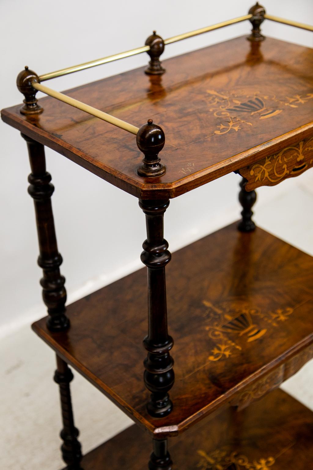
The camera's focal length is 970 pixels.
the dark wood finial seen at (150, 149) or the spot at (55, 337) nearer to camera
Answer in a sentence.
In this photo, of the dark wood finial seen at (150, 149) and the spot at (55, 337), the one closer to the camera is the dark wood finial seen at (150, 149).
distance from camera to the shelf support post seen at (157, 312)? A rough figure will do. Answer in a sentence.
As far as I can tell, the shelf support post seen at (157, 312) is 126cm from the camera.
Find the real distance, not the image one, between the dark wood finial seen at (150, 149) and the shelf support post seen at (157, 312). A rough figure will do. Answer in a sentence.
distance from the dark wood finial seen at (150, 149) to the shelf support post seen at (157, 312) is roughly 23cm
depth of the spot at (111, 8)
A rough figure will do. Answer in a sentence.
The spot at (111, 8) lies at roughly 185cm from the camera.
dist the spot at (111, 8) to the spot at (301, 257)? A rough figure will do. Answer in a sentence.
The spot at (111, 8) and the spot at (301, 257) sit about 60cm from each other.
